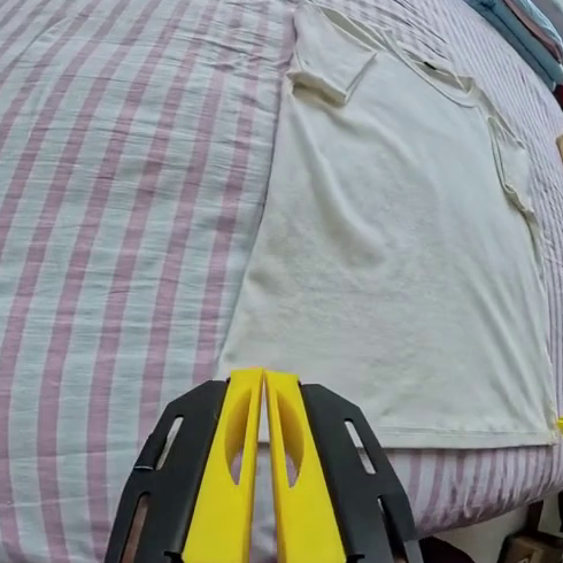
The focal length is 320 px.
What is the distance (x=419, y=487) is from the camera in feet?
0.81

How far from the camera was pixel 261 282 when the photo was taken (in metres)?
0.25

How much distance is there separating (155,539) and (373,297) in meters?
0.27

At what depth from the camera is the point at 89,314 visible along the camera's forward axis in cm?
19.4

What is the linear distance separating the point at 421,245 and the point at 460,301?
77 millimetres

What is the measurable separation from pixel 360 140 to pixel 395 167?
0.161 ft

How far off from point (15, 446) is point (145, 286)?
0.14m

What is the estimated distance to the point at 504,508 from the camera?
306 mm

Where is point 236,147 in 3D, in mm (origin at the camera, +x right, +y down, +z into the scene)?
(-38, -121, 282)

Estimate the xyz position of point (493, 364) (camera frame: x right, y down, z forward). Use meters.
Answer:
(0.256, 0.083, 0.334)

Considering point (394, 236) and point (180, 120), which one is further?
point (394, 236)

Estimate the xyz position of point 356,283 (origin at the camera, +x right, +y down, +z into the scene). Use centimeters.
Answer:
(6.6, 0.0, 28.6)

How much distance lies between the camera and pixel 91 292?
19.9 centimetres

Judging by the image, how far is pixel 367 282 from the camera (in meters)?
0.29

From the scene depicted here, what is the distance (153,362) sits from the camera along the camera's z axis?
0.20 m

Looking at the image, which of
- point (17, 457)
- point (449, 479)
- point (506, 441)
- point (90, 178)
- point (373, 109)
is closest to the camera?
point (17, 457)

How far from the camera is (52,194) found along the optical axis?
0.21 metres

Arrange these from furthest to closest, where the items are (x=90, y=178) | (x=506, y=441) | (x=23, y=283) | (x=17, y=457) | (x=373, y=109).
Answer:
(x=373, y=109) → (x=506, y=441) → (x=90, y=178) → (x=23, y=283) → (x=17, y=457)

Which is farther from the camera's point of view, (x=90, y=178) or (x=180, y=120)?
(x=180, y=120)

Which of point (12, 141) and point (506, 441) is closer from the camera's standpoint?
point (12, 141)

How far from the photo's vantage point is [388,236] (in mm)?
318

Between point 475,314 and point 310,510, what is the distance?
1.167 feet

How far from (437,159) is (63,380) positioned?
470 millimetres
